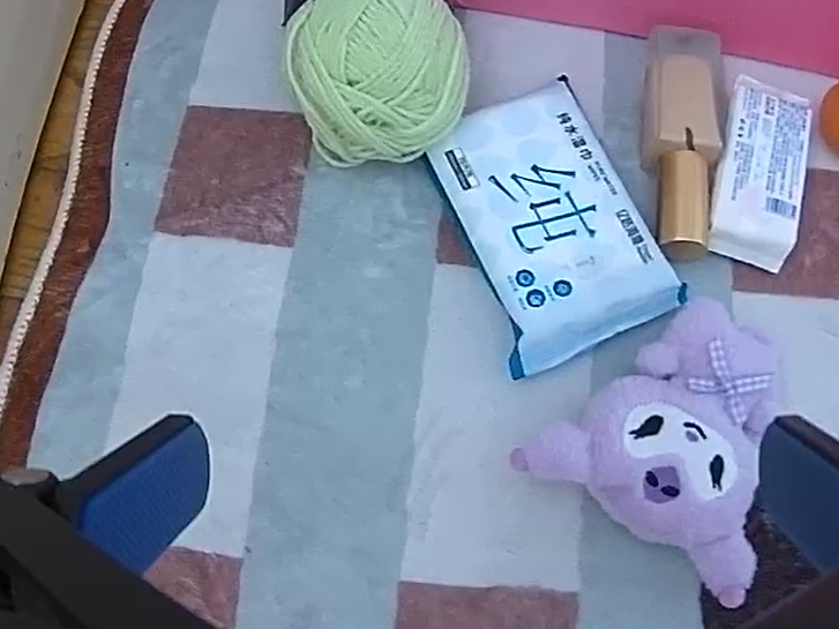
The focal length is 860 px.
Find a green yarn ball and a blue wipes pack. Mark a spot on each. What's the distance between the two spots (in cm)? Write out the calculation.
Green yarn ball: pixel (375, 67), depth: about 33.5 cm
Blue wipes pack: pixel (551, 221), depth: about 36.4 cm
Offset in the image plane: about 9.3 cm
Depth offset = 36.4 - 33.5 = 2.9 cm
Straight-line distance = sqrt(offset in the image plane^2 + depth offset^2) = sqrt(9.3^2 + 2.9^2) = 9.7 cm
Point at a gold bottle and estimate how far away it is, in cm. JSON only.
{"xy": [682, 135], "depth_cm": 37.1}
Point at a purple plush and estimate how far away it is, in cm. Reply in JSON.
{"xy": [659, 446], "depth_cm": 31.1}
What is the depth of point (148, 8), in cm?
42.3
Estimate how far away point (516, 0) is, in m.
0.416
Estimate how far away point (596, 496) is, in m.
0.317
